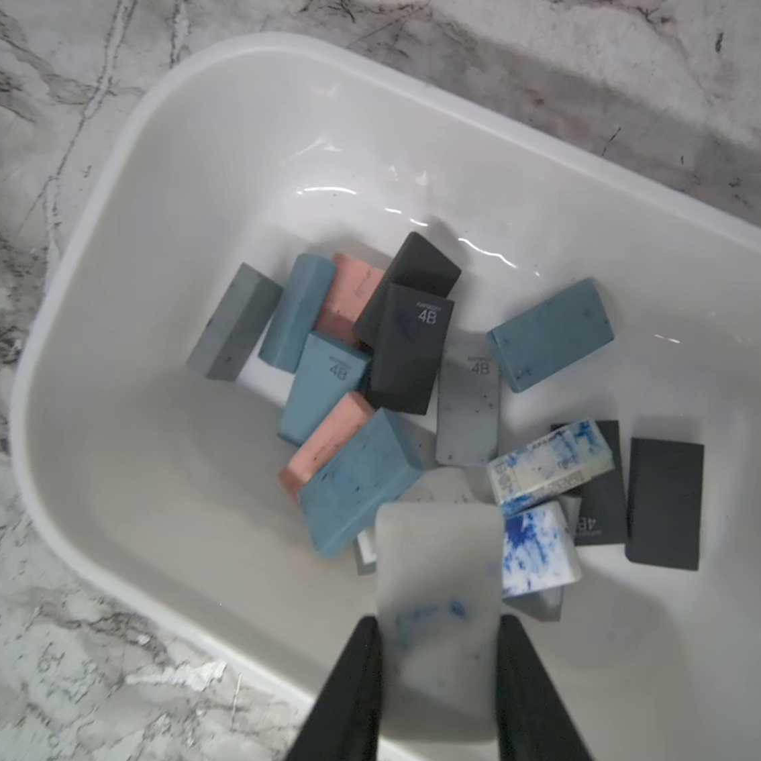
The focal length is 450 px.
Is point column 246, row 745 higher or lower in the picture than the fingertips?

lower

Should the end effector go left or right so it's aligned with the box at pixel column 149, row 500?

left

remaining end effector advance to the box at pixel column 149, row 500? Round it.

around 6cm

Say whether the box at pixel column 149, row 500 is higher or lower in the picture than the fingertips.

higher

